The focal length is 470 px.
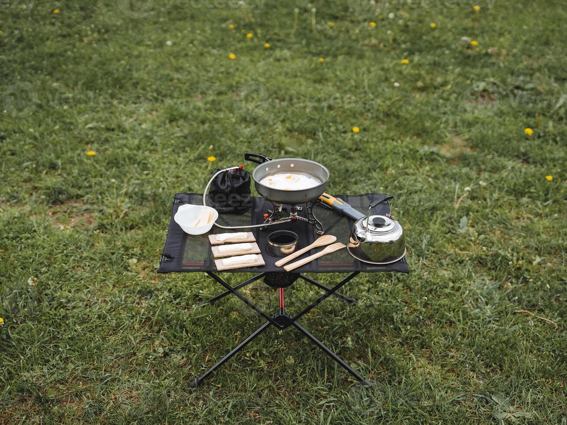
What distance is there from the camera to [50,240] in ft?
12.1

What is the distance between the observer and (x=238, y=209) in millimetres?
2787

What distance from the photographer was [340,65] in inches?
250

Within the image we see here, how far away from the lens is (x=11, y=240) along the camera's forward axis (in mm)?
3684

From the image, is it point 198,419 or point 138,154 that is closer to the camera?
point 198,419

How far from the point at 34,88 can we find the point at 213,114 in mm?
2314

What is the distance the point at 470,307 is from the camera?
3.26 m

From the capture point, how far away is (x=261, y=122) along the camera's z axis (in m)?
5.24

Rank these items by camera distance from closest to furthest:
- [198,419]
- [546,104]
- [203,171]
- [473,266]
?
[198,419] → [473,266] → [203,171] → [546,104]

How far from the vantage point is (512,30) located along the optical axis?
7091mm

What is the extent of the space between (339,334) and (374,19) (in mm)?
5986

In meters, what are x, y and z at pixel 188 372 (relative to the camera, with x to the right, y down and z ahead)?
(-0.58, 0.97, 2.82)

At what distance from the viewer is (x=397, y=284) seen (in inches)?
136

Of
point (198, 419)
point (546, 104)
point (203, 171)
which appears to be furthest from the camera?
point (546, 104)

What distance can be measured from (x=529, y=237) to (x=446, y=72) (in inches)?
124

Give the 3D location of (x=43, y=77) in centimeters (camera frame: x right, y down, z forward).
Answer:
(-304, -171, 591)

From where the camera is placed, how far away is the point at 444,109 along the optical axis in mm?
5527

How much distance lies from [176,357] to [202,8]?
6.64 m

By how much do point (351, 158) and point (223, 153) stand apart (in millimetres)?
1313

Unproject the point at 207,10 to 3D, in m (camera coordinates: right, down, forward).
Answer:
(-1.27, -3.36, 7.78)

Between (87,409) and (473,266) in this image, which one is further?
(473,266)

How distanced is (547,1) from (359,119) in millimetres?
5141

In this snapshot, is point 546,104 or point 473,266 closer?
point 473,266
